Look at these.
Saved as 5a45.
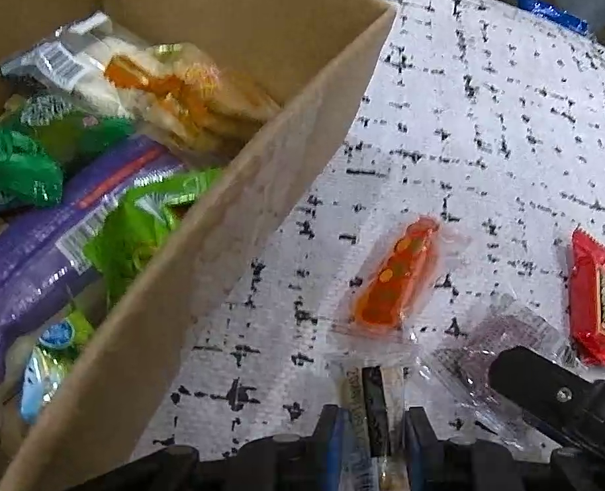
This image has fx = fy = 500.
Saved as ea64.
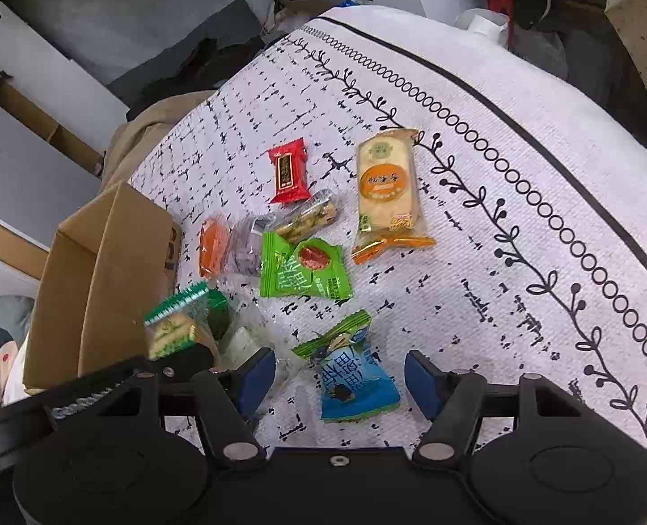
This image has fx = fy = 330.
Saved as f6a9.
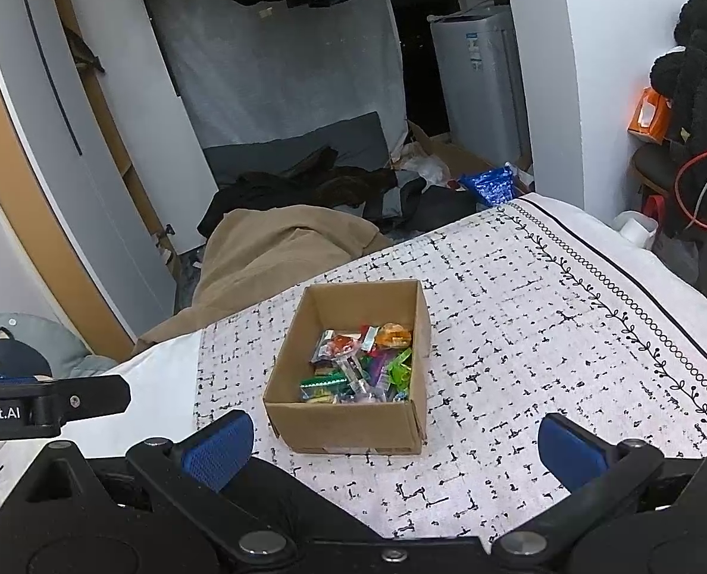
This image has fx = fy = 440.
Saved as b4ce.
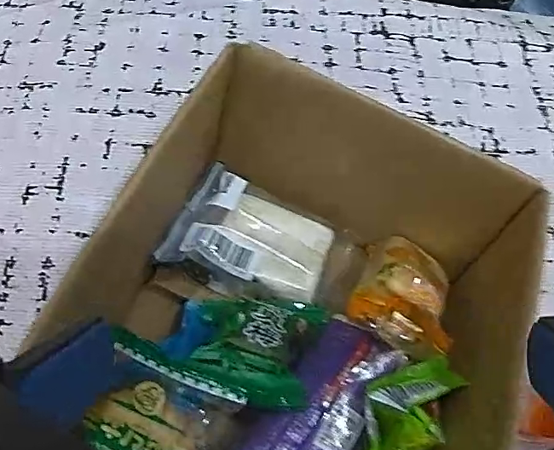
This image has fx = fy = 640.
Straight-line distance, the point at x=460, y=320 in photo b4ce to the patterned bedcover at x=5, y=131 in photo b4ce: 271 millimeters.
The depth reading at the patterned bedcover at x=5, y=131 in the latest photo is 345 millimeters.
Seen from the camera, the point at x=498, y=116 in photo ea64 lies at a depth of 203 millimeters.
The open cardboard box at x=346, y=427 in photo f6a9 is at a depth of 438 millimeters.
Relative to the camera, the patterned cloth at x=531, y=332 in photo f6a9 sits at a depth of 541 millimeters.
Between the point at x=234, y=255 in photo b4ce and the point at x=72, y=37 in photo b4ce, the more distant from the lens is the point at x=72, y=37 in photo b4ce.
